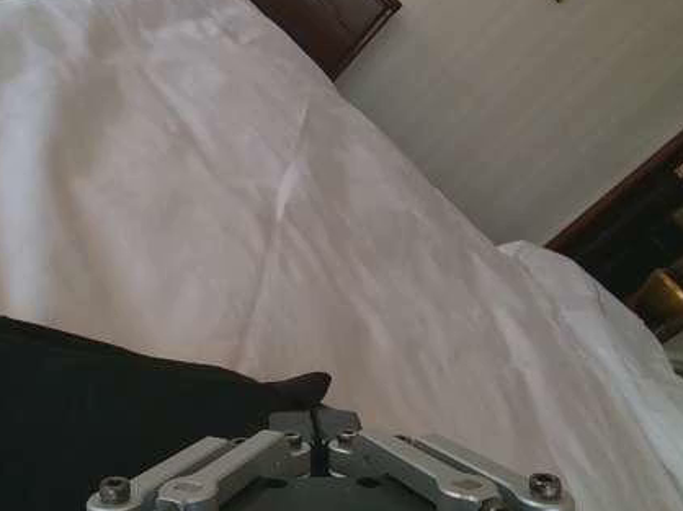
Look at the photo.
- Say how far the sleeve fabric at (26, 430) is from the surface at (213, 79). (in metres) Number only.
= 0.597
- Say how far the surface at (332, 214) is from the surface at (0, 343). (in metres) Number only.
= 0.482
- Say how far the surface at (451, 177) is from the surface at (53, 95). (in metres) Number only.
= 3.330
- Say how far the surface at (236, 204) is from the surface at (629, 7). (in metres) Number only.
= 3.387
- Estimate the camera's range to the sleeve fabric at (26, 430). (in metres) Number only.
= 0.208
